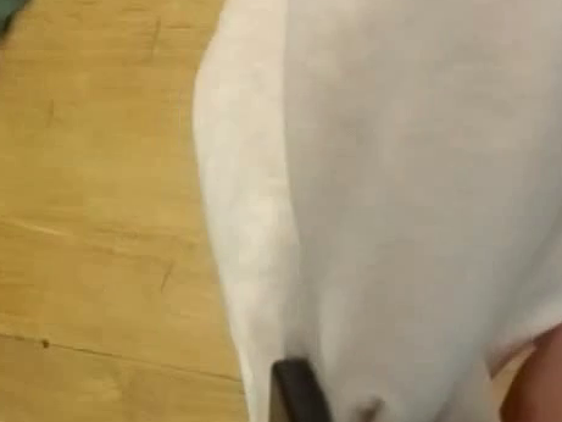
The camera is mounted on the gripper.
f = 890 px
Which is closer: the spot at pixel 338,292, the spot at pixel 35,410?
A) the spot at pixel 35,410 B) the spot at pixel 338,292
B) the spot at pixel 338,292
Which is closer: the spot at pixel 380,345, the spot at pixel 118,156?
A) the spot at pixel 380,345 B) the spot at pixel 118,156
A) the spot at pixel 380,345
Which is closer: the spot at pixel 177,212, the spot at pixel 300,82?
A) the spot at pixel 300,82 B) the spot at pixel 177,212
A) the spot at pixel 300,82
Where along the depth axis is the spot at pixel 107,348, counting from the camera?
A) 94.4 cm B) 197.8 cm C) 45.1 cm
C) 45.1 cm
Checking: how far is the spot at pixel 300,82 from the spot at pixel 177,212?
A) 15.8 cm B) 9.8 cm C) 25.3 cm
C) 25.3 cm
